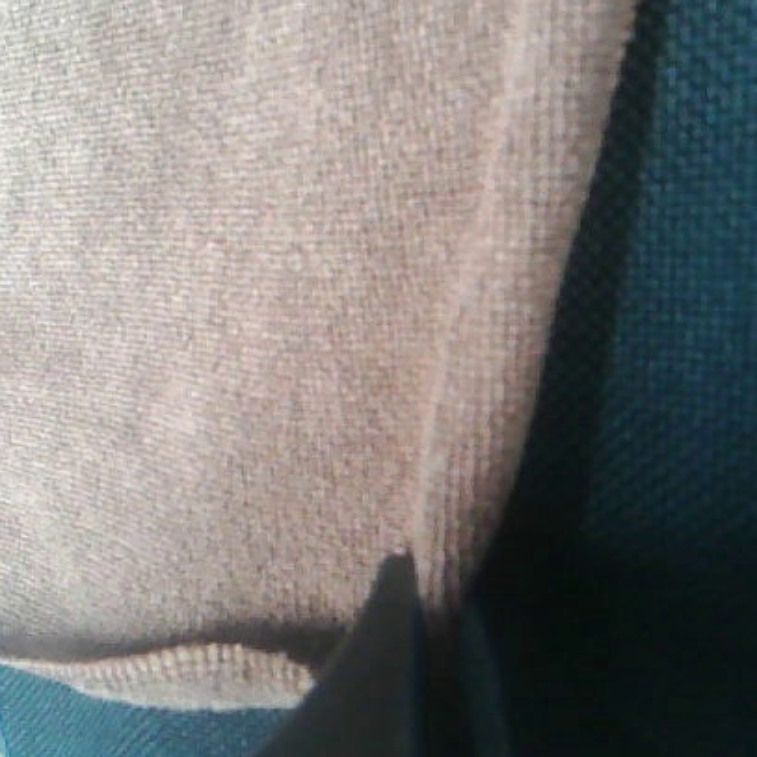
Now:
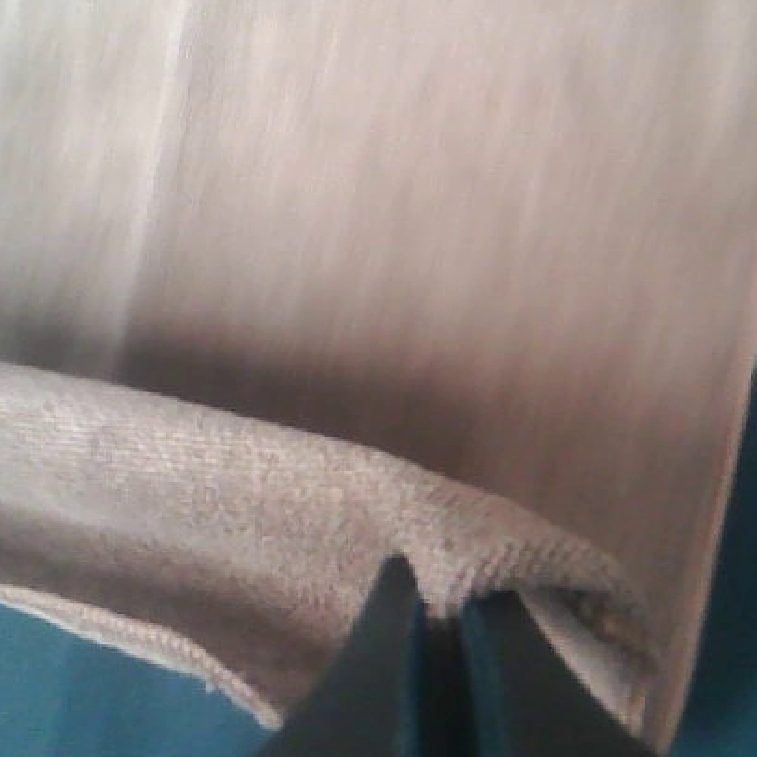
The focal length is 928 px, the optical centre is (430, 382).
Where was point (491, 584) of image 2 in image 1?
on the gripper
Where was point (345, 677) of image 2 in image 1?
on the gripper
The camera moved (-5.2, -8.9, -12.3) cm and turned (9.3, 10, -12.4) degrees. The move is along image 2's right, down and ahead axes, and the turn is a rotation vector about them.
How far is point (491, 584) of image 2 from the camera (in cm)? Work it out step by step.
In image 1: it moves with the camera, so can't triangulate
Estimated depth ≈ 10.4 cm
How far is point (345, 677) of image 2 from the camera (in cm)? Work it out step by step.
In image 1: it moves with the camera, so can't triangulate
Estimated depth ≈ 8.6 cm
